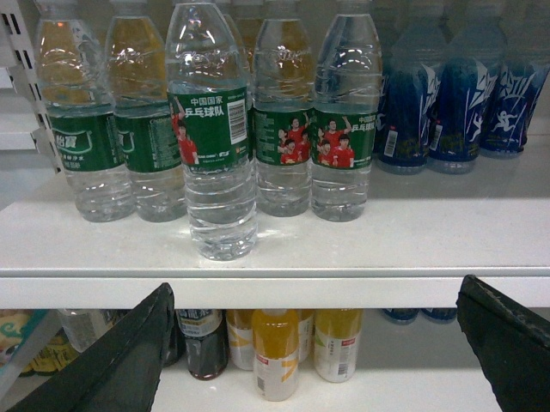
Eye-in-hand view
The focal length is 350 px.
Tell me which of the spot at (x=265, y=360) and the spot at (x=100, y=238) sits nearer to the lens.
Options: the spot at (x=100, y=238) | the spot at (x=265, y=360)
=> the spot at (x=100, y=238)
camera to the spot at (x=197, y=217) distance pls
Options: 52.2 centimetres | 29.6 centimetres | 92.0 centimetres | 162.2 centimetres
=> 29.6 centimetres
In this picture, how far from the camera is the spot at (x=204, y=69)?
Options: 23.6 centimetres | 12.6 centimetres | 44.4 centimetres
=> 23.6 centimetres
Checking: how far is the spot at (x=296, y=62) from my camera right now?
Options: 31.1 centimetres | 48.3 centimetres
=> 31.1 centimetres
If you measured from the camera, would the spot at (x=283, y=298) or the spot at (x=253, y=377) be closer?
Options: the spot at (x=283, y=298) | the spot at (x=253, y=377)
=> the spot at (x=283, y=298)
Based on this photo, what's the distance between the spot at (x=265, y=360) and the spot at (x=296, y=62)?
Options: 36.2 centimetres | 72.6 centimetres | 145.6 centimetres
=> 36.2 centimetres
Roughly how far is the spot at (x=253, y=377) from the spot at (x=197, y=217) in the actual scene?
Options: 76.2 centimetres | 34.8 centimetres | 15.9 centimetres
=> 34.8 centimetres
